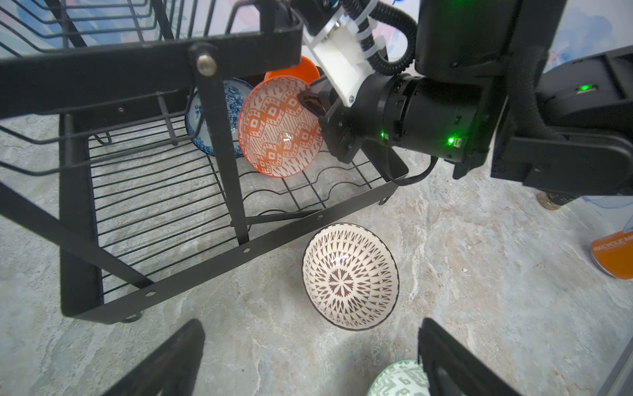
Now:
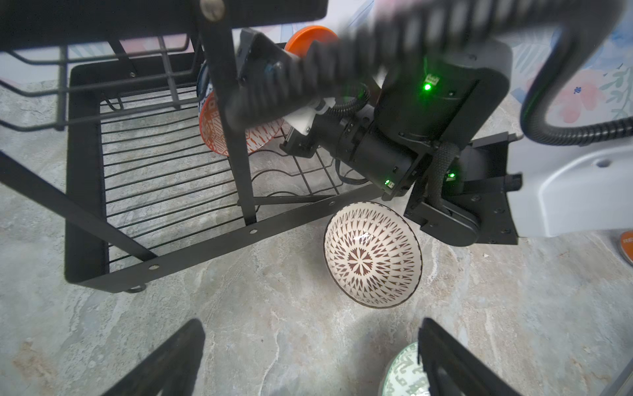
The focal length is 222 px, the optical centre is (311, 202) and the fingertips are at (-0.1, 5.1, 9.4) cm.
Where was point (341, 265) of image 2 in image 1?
[322, 287]
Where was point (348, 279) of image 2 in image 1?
[329, 301]
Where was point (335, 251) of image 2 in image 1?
[315, 274]
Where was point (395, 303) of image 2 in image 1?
[374, 324]
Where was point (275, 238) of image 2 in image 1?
[257, 262]
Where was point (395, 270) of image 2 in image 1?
[374, 290]
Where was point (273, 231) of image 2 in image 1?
[264, 250]
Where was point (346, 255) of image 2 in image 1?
[327, 277]
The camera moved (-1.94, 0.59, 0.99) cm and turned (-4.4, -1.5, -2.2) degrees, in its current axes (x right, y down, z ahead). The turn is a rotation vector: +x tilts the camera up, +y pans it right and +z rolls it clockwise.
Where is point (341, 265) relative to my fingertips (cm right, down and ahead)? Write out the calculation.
Same point in image 1: (322, 287)
Lens distortion: small
With the camera's turn undone = (322, 287) rotated by (4.4, 1.5, 2.2) degrees = (325, 269)
Shift in x = 325 - 341 = -16 px
Pixels from centre = 325 - 311 = 14 px
Depth = (focal length * move right - pixels from centre * move ahead) / shift = (222 * (-1.94) - 14 * 0.99) / (-16) = (-430.68 - 13.86) / (-16) = -444.54 / (-16) = 27.8 cm
Right of the camera ≈ 3.8 cm
Down from the camera ≈ 7.4 cm
From the fingertips = (right, down, depth) - fingertips = (3.8, 7.4, 27.8) - (-0.1, 5.1, 9.4) = (3.9, 2.3, 18.4) cm
Would the fingertips close on that exact spot? no
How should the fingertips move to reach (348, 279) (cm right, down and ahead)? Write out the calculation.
Same point in image 1: (329, 301)
Lens distortion: small
With the camera's turn undone = (329, 301) rotated by (4.4, 1.5, 2.2) degrees = (331, 282)
Shift in x = 331 - 348 = -17 px
Pixels from centre = 331 - 311 = 20 px
Depth = (focal length * move right - pixels from centre * move ahead) / shift = (222 * (-1.94) - 20 * 0.99) / (-17) = (-430.68 - 19.8) / (-17) = -450.48 / (-17) = 26.5 cm
Right of the camera ≈ 4.5 cm
Down from the camera ≈ 8.6 cm
From the fingertips = (right, down, depth) - fingertips = (4.5, 8.6, 26.5) - (-0.1, 5.1, 9.4) = (4.6, 3.5, 17.1) cm
Would the fingertips close on that exact spot? no
